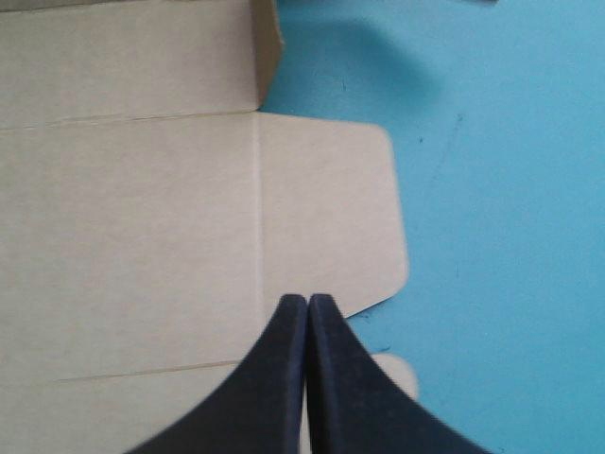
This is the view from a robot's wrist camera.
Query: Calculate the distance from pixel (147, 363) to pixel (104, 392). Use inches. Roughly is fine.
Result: 1 in.
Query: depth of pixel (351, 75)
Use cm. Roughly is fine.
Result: 38 cm.
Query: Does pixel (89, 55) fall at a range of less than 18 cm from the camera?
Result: No.
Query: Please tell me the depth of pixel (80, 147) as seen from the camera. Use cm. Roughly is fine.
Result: 35 cm.
